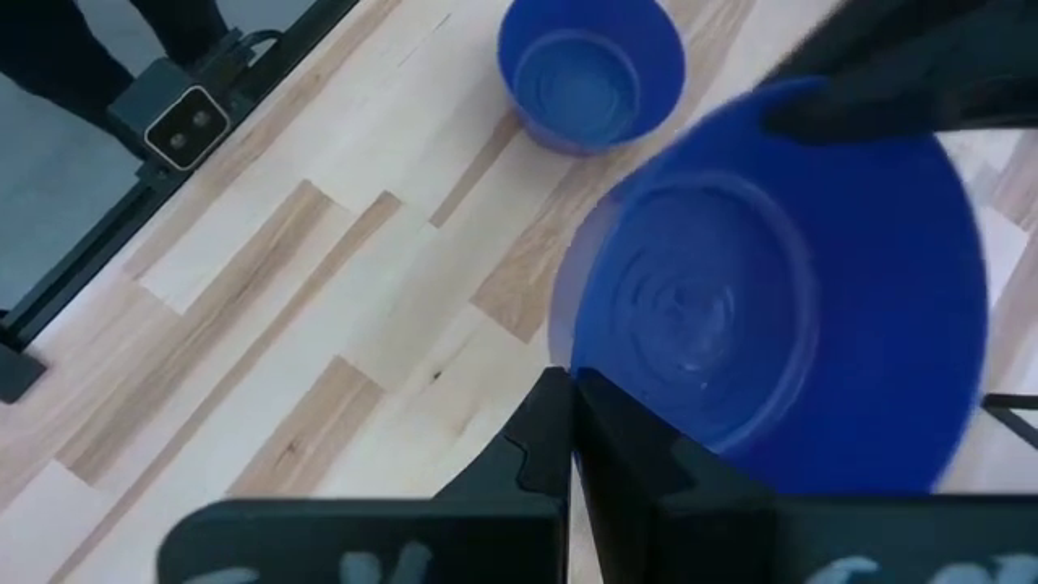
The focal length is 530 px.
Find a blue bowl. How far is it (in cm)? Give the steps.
Position in the image: (589, 54)
Edges: (503, 77), (683, 77)
Span in pixels = 683 - 503 = 180 px
Physical span ≈ 11.4 cm
Depth = focal length × physical span / span in pixels = 530 × 11.4 / 180 = 33.6 cm
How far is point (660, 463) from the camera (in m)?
0.067
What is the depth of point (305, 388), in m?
0.308
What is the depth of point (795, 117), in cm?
12.1
